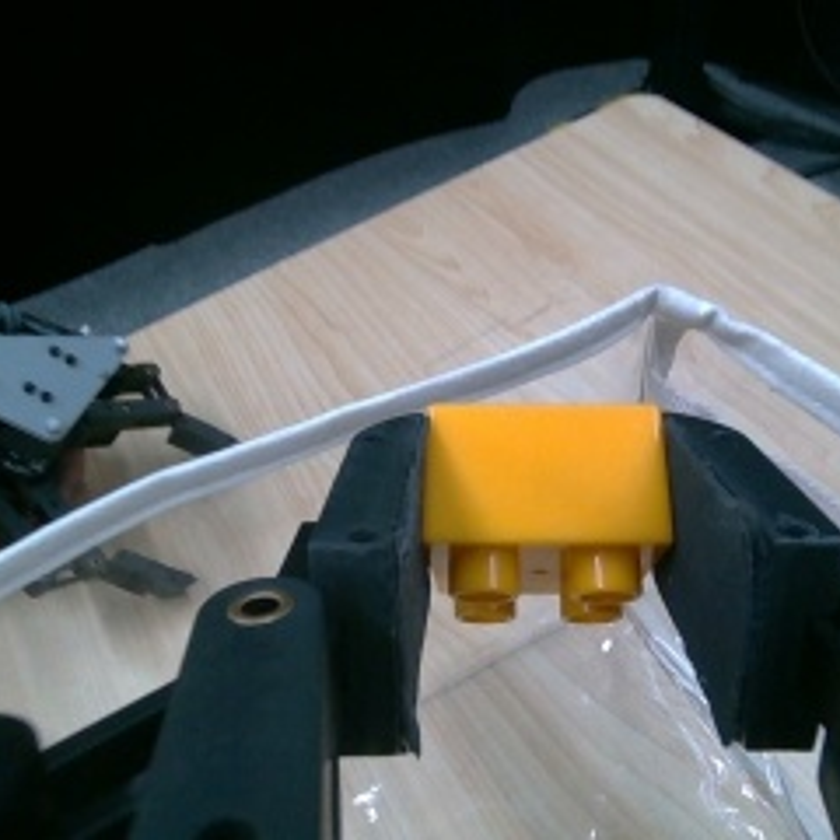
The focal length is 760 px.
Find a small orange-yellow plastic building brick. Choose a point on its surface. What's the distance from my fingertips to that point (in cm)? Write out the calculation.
Where the fingertips would meet: at (538, 464), depth ≈ 11.2 cm
Small orange-yellow plastic building brick: at (544, 481), depth ≈ 9.6 cm
Forward = object depth − fingertip depth = 9.6 − 11.2 = -1.6 cm
Right of the fingertips ≈ 0.0 cm
Down from the fingertips ≈ 0.1 cm
Straight-line distance = √(forward² + right² + down²) = √((-1.6)² + 0.0² + 0.1²) = 1.6 cm
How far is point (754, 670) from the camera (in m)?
0.08
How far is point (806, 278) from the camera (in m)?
0.48
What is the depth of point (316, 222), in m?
1.44
